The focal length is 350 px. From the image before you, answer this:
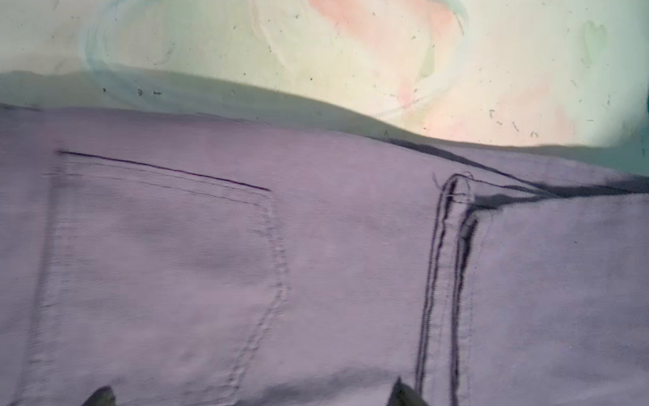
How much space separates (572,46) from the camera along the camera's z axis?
36.6cm

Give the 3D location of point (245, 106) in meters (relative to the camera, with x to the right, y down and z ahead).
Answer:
(-0.049, -0.055, 0.207)

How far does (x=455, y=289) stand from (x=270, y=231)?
16.4 centimetres

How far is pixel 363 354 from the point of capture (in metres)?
0.24

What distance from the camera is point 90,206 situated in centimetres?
14.1

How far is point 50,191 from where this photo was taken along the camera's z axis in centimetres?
13.4

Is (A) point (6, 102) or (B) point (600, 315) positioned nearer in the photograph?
(A) point (6, 102)

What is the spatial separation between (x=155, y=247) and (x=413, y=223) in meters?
0.18

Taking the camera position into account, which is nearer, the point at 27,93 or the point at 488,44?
the point at 27,93

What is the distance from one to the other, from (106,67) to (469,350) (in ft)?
1.01

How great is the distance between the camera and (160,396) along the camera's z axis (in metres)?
0.17

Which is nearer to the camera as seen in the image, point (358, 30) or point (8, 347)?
point (8, 347)

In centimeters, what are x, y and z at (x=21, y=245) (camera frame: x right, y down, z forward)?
(-12.7, 1.7, 12.8)

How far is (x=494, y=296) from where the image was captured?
314 mm

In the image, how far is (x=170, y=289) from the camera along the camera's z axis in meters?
0.16

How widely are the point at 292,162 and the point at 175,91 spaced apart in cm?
7.6

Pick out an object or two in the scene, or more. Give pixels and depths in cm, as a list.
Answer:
- stitched patch pocket (162, 289): 16.1 cm

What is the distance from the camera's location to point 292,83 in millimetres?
221
